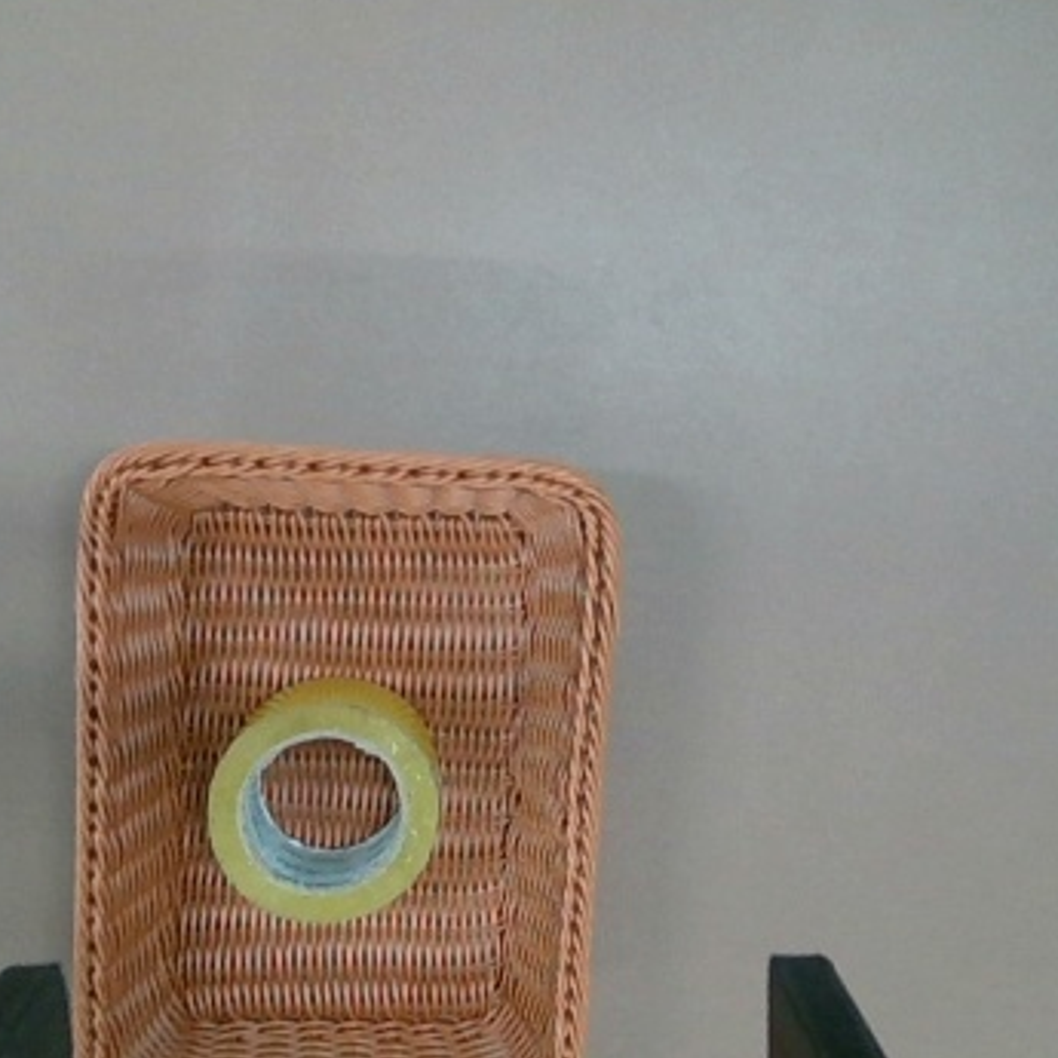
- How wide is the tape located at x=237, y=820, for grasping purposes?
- approx. 10.9 cm
